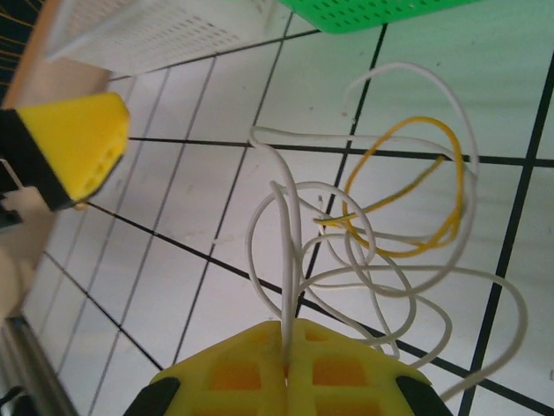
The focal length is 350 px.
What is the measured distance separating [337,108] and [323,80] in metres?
0.03

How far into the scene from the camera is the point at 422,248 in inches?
6.83

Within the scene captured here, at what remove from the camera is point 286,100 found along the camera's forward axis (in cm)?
27.9

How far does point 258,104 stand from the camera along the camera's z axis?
0.30 metres

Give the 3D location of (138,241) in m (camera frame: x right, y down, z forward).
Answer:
(-0.147, 0.035, 0.368)

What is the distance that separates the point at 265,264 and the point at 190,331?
0.295 ft

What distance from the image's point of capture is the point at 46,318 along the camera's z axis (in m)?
0.48

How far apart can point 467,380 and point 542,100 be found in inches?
5.23

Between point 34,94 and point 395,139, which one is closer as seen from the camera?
point 395,139

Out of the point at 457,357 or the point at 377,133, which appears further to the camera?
the point at 377,133

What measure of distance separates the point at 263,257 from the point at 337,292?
6.5cm

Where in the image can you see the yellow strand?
[417,121]

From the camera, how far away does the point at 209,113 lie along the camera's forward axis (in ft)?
1.14

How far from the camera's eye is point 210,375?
0.218 ft

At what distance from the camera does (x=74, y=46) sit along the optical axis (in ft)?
1.18

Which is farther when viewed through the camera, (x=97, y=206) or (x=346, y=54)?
(x=97, y=206)

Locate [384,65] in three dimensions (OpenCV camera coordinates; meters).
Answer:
(0.069, -0.091, 0.223)

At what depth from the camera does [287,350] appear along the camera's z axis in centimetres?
7.2
